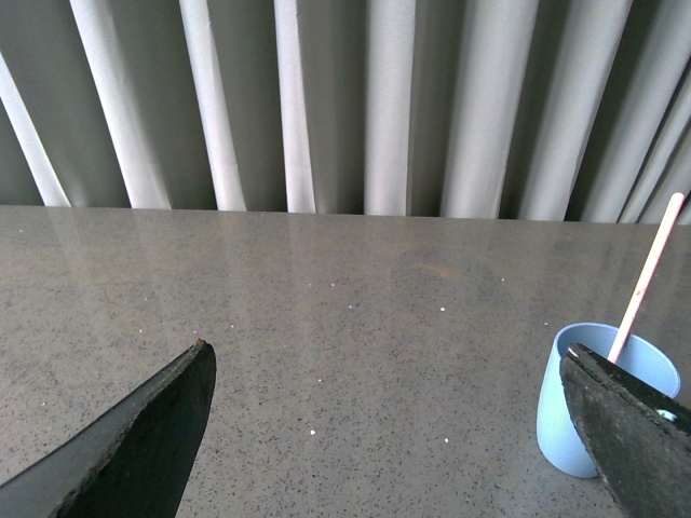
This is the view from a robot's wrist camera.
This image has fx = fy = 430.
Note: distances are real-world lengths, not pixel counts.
Prompt: How far from pixel (85, 382) is pixel (248, 459)?
Response: About 189 millimetres

Prompt: From the camera's viewpoint, is pixel (248, 459) closer in than pixel (205, 369)? (yes/no)
Response: No

Prompt: Camera distance of pixel (490, 272)?
Response: About 576 millimetres

Prompt: camera-to-pixel (159, 77) minus camera-to-pixel (85, 382)?
Response: About 216 millimetres

Prompt: Distance between pixel (393, 83) and pixel (205, 369) please
Response: About 585 millimetres

Prompt: Is pixel (393, 83) more than 400 millimetres from where the picture was taken? (yes/no)
Response: Yes

Prompt: Please tell me the depth of pixel (334, 426) as seen from the camera.
Response: About 371 millimetres

